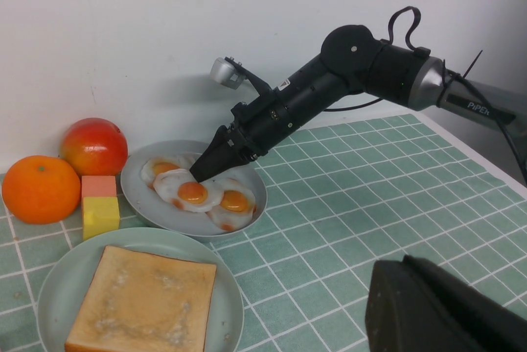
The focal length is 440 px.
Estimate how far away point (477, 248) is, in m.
0.643
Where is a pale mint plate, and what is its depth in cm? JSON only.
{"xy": [69, 277], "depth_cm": 43.7}
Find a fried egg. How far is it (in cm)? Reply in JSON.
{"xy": [193, 196], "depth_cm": 55.5}
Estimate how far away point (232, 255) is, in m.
0.527
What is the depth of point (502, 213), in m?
0.735
